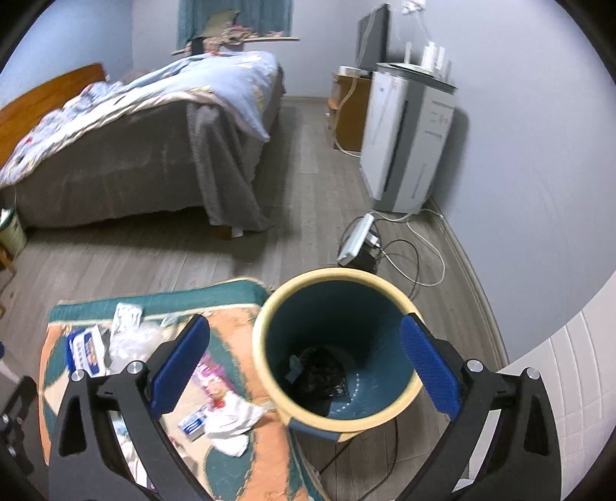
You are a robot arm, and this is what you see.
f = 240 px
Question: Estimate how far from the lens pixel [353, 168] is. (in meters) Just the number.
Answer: 1.247

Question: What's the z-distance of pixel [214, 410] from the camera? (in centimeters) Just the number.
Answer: 23.7

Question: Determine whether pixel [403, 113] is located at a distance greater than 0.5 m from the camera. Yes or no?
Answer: yes

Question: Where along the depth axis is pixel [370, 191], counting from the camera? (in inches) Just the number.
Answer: 40.5

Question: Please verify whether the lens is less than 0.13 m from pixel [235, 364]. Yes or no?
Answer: no

